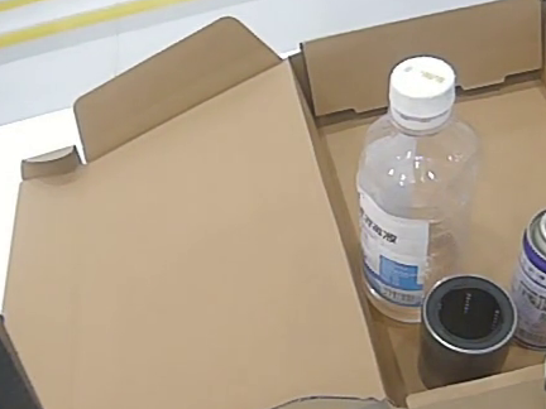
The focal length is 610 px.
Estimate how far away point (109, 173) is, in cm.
52.2
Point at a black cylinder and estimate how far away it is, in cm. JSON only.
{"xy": [465, 308], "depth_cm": 34.2}
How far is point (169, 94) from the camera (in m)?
0.516
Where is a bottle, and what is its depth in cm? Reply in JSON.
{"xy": [420, 160], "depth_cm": 29.8}
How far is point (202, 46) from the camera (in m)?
0.495
